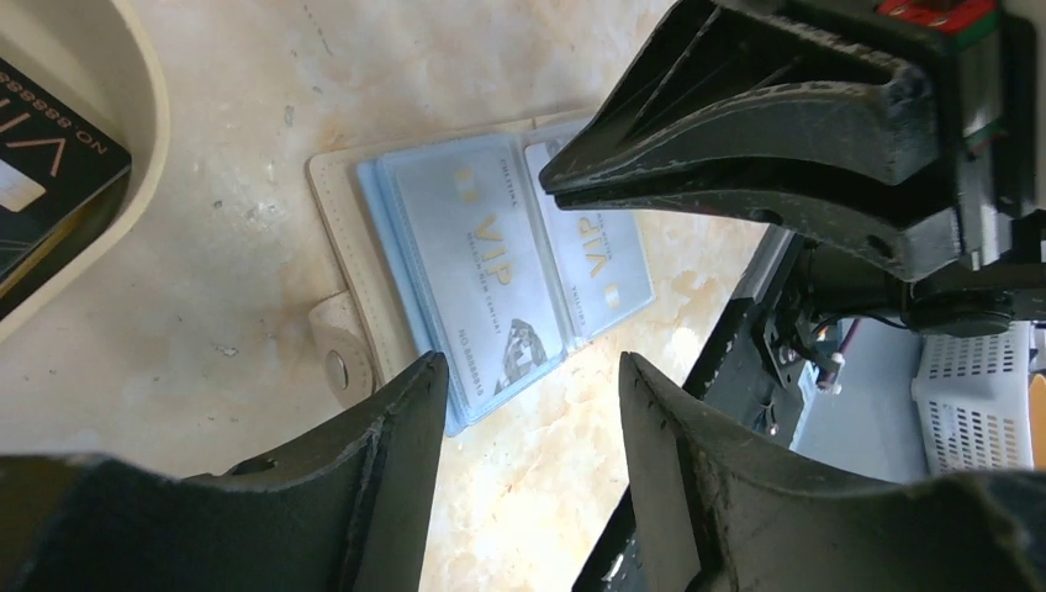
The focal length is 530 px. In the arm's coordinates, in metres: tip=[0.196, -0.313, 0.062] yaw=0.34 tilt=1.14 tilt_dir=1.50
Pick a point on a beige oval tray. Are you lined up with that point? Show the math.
Beige oval tray: at (78, 46)
Where the gripper would land if it went straight down: (429, 363)
Error right in the picture ≈ -0.103 m
Error up in the picture ≈ 0.067 m
Picture right, in the arm's axes = (cos(yaw), sin(yaw)) = (cos(0.34), sin(0.34)) = (0.943, 0.333)
Picture up, in the arm's axes = (-sin(yaw), cos(yaw)) = (-0.333, 0.943)
Move = error right * picture right + error up * picture up = -0.103 * (0.943, 0.333) + 0.067 * (-0.333, 0.943) = (-0.119, 0.029) m
Target = tip + move = (0.196, -0.313) + (-0.119, 0.029) = (0.077, -0.284) m
Length of the move = sqrt((-0.119)^2 + 0.029^2) = 0.122 m
Lined up (within 0.02 m)? 0.122 >= 0.02, so no
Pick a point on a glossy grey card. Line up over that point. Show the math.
Glossy grey card: at (593, 237)
Where the gripper would land if it went straight down: (429, 363)
Error right in the picture ≈ 0.078 m
Error up in the picture ≈ 0.056 m
Picture right, in the arm's axes = (cos(yaw), sin(yaw)) = (cos(0.34), sin(0.34)) = (0.943, 0.333)
Picture up, in the arm's axes = (-sin(yaw), cos(yaw)) = (-0.333, 0.943)
Move = error right * picture right + error up * picture up = 0.078 * (0.943, 0.333) + 0.056 * (-0.333, 0.943) = (0.055, 0.079) m
Target = tip + move = (0.196, -0.313) + (0.055, 0.079) = (0.251, -0.234) m
Length of the move = sqrt(0.055^2 + 0.079^2) = 0.096 m
Already lined up (within 0.02 m)? 0.096 >= 0.02, so no
